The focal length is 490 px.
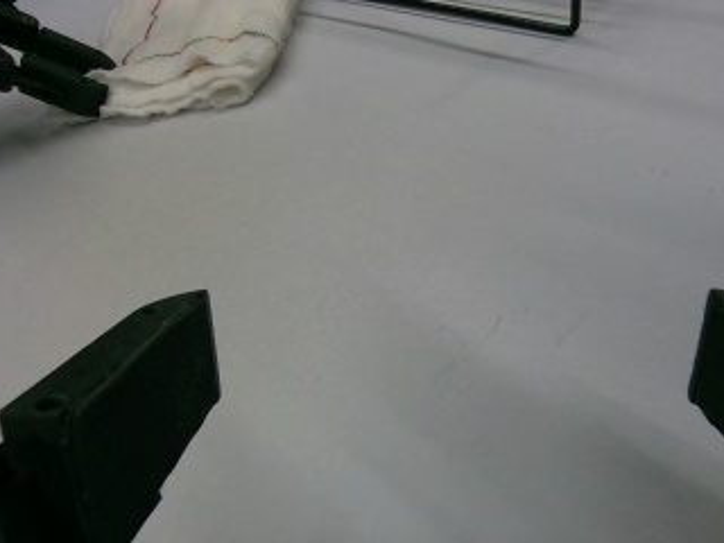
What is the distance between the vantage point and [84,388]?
0.208 ft

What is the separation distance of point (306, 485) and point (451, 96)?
6.85 inches

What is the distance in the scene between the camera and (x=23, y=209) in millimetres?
272

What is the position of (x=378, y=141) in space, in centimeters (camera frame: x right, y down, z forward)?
(0.8, -5.8, 21.9)

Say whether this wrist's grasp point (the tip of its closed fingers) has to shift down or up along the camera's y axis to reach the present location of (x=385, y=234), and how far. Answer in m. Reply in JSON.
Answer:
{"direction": "up", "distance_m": 0.020}

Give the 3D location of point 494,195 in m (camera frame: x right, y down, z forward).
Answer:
(0.049, -0.028, 0.179)

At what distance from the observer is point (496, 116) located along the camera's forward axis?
0.206m

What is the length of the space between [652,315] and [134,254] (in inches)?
7.91

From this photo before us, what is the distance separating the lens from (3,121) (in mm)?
353

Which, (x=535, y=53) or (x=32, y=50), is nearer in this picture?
(x=535, y=53)

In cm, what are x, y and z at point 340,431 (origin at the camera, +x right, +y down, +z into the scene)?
(-0.6, 4.6, 14.2)

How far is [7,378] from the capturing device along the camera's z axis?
0.197 metres

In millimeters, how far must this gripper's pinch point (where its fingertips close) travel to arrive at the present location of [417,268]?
59

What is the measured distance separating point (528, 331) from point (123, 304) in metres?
0.156

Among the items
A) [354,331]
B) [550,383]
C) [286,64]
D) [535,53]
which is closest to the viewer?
[550,383]

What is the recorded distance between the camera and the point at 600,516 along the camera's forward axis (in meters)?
0.109

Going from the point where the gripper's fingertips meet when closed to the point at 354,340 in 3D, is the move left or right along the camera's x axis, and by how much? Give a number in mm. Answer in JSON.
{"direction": "left", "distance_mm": 21}

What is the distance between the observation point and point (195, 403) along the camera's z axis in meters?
0.086

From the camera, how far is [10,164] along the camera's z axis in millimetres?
309

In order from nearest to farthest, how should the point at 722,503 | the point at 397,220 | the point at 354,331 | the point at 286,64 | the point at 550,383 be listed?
1. the point at 722,503
2. the point at 550,383
3. the point at 354,331
4. the point at 397,220
5. the point at 286,64

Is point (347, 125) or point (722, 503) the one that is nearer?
point (722, 503)

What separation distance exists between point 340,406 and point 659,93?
0.563 ft

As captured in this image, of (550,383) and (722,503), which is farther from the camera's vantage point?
(550,383)

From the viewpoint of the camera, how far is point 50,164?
0.965 ft

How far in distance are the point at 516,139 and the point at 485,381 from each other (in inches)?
4.14

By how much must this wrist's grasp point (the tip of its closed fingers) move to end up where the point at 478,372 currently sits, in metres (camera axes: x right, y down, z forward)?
(0.015, 0.023, 0.029)

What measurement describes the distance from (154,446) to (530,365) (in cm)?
10.0
